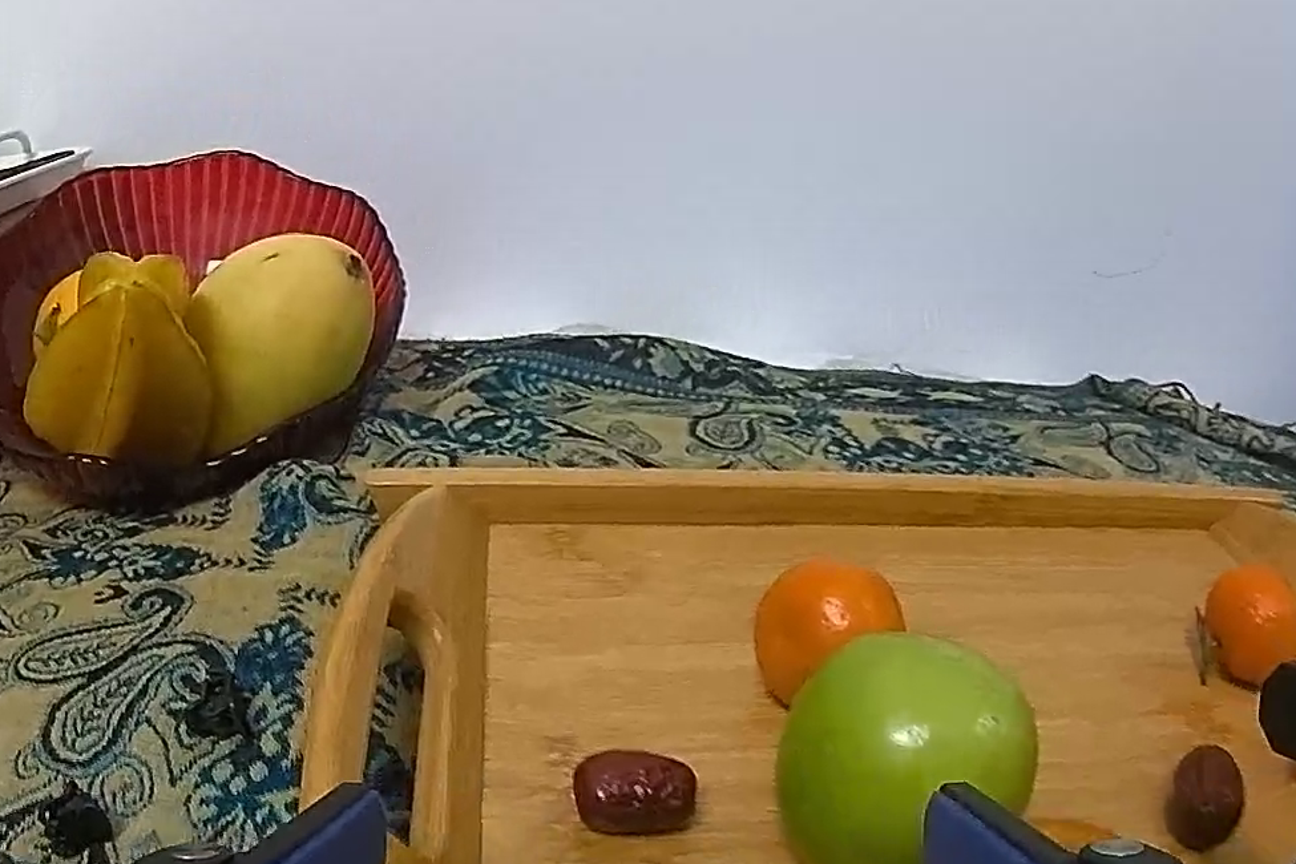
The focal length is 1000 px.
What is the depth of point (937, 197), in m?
0.615
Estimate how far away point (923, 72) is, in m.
0.572
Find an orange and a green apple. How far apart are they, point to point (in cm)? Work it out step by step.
Orange: at (816, 608), depth ≈ 25.6 cm
Green apple: at (899, 715), depth ≈ 19.8 cm
Gap across the image ≈ 2.1 cm
Depth gap = 25.6 - 19.8 = 5.8 cm
Total distance = √(gap across the image² + depth gap²) = √(2.1² + 5.8²) = 6.2 cm
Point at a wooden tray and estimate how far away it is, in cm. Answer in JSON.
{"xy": [573, 613], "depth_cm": 30.7}
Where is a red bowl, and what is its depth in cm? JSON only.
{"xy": [204, 205], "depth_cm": 47.1}
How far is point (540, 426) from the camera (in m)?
0.445
